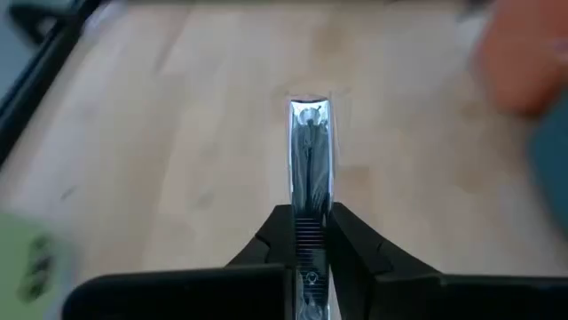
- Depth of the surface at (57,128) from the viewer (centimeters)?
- 29.5 cm
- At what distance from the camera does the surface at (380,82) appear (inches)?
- 12.7 in
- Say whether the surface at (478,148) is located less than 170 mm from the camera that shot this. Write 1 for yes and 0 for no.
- 0
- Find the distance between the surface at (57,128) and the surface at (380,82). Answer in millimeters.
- 349 mm
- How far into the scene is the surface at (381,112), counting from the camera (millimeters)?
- 299 mm
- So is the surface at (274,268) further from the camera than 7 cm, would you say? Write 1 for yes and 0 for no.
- 0
